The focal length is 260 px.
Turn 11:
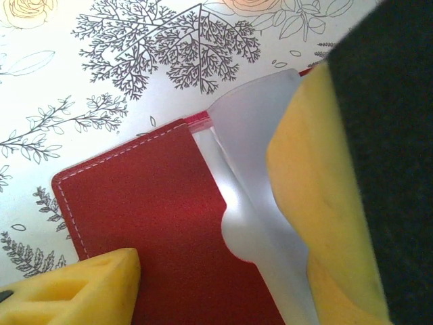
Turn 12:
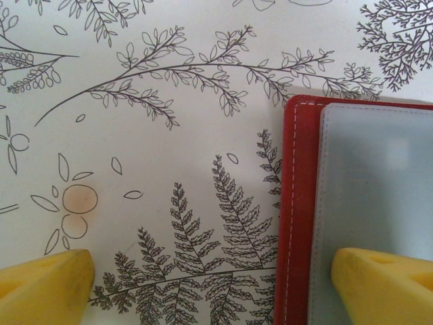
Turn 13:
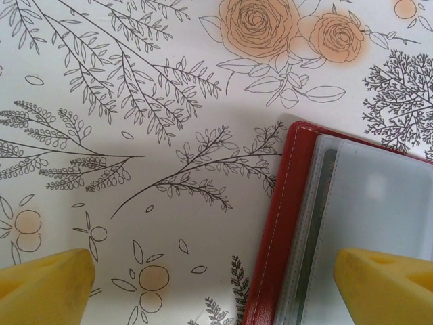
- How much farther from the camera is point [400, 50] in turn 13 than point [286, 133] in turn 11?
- 8.8 centimetres
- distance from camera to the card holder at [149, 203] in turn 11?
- 10.3 centimetres
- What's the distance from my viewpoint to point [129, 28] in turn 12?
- 9.9 centimetres
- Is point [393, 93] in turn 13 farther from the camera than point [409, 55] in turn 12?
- yes
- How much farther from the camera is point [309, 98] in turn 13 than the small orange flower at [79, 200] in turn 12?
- 3.2 centimetres
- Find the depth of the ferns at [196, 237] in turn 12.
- 9.7 centimetres
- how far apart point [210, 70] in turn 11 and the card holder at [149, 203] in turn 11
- 6.5 centimetres
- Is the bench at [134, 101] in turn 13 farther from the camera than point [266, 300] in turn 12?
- yes
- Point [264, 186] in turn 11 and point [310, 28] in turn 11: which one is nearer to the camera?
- point [264, 186] in turn 11
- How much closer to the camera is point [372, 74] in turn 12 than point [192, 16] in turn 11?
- 2.5 centimetres
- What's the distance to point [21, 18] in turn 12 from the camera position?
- 9.7 centimetres
